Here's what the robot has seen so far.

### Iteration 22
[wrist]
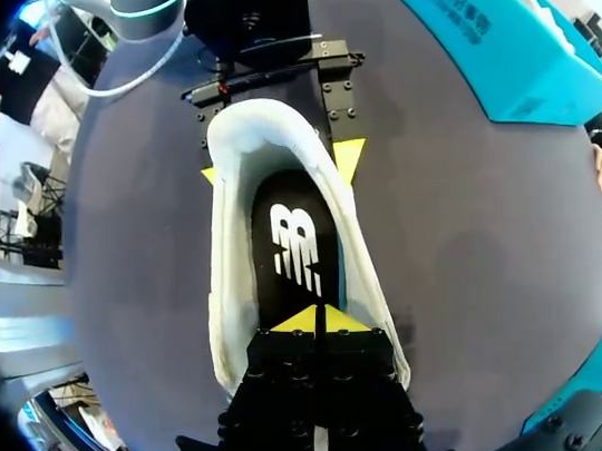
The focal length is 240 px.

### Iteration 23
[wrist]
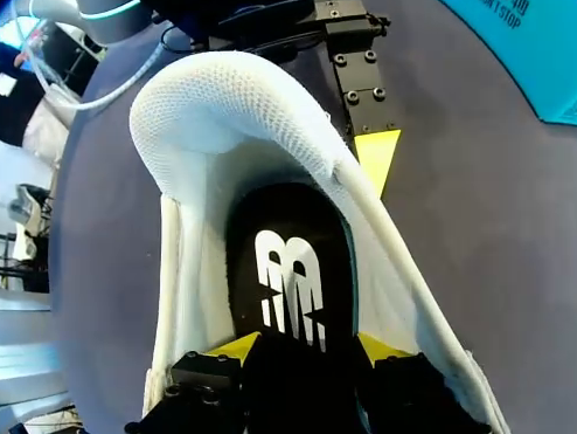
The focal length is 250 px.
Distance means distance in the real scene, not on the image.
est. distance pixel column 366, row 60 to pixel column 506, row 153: 5 inches
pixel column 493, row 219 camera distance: 5 inches
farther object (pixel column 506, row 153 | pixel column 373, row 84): pixel column 506, row 153
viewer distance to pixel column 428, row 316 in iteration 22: 7 inches
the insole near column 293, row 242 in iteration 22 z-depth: 5 inches
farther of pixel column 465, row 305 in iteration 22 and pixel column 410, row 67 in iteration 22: pixel column 410, row 67 in iteration 22
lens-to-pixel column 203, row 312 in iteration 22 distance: 7 inches
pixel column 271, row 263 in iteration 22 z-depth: 5 inches
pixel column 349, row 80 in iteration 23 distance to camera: 4 inches
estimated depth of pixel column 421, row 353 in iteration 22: 6 inches
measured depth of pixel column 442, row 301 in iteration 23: 5 inches
